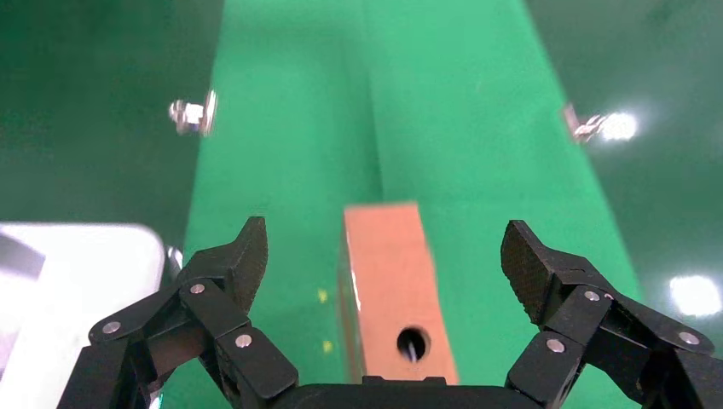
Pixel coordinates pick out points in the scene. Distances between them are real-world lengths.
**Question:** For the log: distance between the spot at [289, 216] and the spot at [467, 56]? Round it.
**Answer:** roughly 46 centimeters

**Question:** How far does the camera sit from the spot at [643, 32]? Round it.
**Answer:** roughly 73 centimeters

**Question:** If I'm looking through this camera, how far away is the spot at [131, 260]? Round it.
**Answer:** roughly 51 centimeters

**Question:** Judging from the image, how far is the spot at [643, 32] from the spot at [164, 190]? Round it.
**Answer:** roughly 93 centimeters

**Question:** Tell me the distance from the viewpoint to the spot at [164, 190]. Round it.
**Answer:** roughly 55 centimeters

